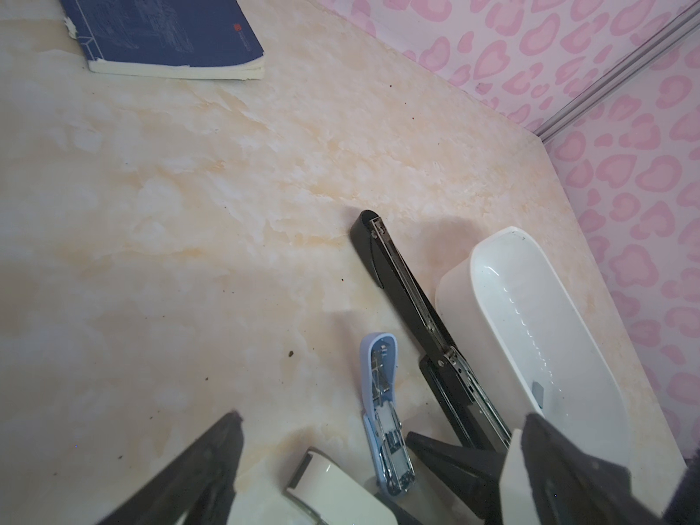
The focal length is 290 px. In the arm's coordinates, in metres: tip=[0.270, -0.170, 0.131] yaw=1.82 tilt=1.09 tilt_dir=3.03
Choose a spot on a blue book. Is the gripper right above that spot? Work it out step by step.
Blue book: pixel (176, 39)
Where the gripper would land: (265, 437)
Offset right in the image ≈ -0.124 m
Offset up in the image ≈ 0.269 m
Image right, in the arm's axes = (cos(yaw), sin(yaw)) = (cos(1.82), sin(1.82)) = (-0.247, 0.969)
Image up, in the arm's axes = (-sin(yaw), cos(yaw)) = (-0.969, -0.247)
Move = offset right × image right + offset up × image up = -0.124 × (-0.247, 0.969) + 0.269 × (-0.969, -0.247) = (-0.230, -0.187) m
New position = tip + move = (0.270, -0.170) + (-0.230, -0.187) = (0.040, -0.357) m
Distance to move = √((-0.230)² + (-0.187)²) = 0.296 m
Lined up (within 0.02 m)? 0.296 ≥ 0.02, so no
